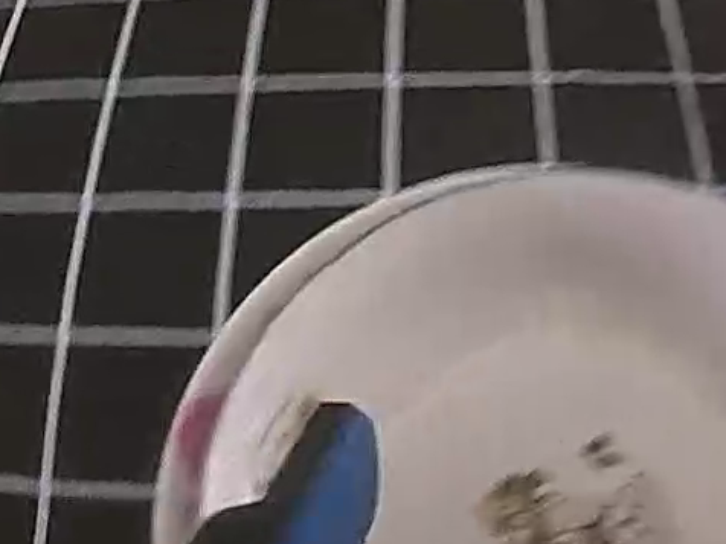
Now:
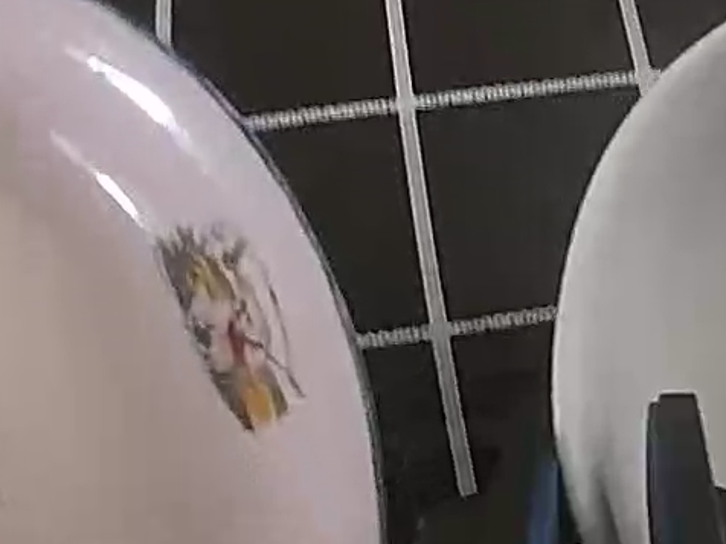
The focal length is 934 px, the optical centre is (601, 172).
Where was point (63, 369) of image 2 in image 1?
out of view
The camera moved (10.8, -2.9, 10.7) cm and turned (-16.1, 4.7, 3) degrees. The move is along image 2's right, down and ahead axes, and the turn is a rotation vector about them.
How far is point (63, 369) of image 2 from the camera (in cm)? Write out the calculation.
In image 1: out of view, so can't triangulate
Depth by eye ≈ 13.9 cm
